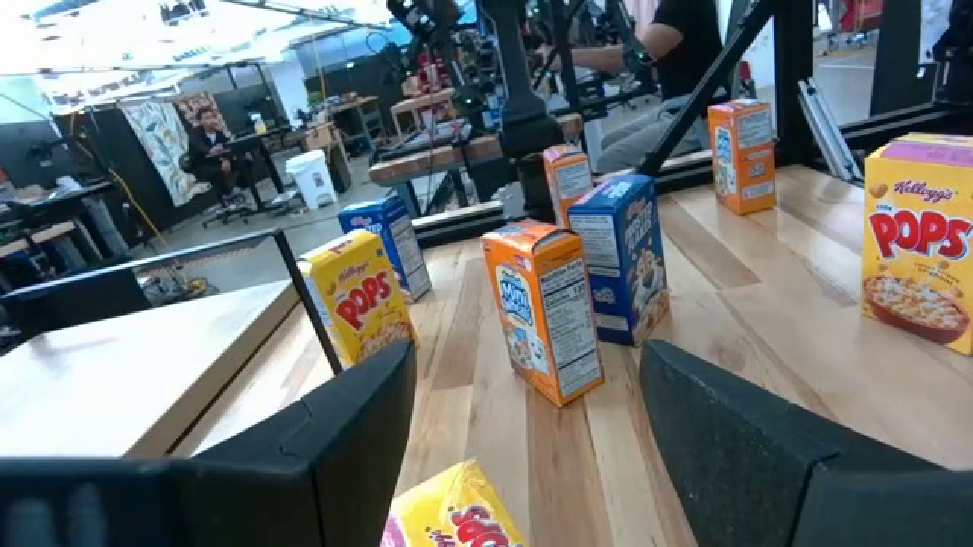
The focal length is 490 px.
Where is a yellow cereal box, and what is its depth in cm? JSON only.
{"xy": [917, 266], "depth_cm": 31.4}
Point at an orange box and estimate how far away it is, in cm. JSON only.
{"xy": [535, 251], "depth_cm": 31.5}
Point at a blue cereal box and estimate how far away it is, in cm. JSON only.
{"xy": [613, 218], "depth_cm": 35.7}
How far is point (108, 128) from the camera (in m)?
3.882
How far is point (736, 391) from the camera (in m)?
0.079
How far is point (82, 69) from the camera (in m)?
3.819
